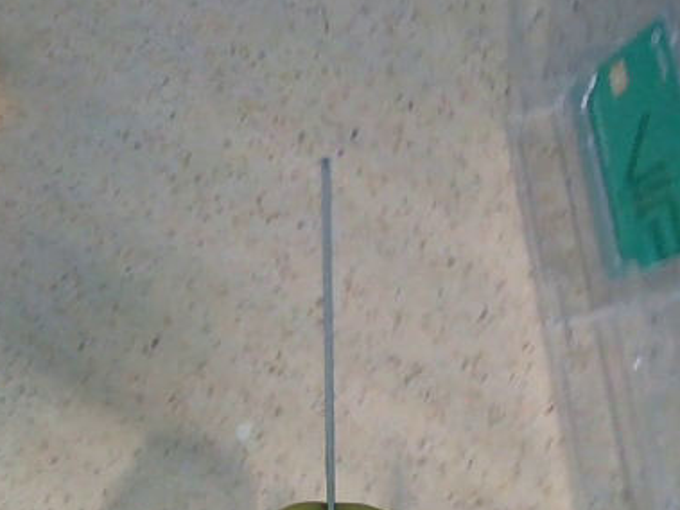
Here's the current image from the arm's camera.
Input: For this image, determine the depth of the surface at (523, 309). Reply in plain English.
Output: Depth: 31.2 cm.
Input: Tell me how far into the scene the surface at (275, 395) sits, measured from the camera. Reply in plain English.
Output: Roughly 32.6 cm from the viewpoint.
Input: Order the surface at (291, 469) and the surface at (0, 288) by distance to the camera: which is closest? Reply in plain English.
Output: That's the surface at (291, 469).
Input: Looking at this photo, what's the depth of the surface at (90, 121)? Reply in plain English.
Output: The camera is 38.2 cm from the surface at (90, 121).
Input: Looking at this photo, what's the depth of the surface at (639, 485)? Reply in plain English.
Output: About 28.6 cm from the camera.
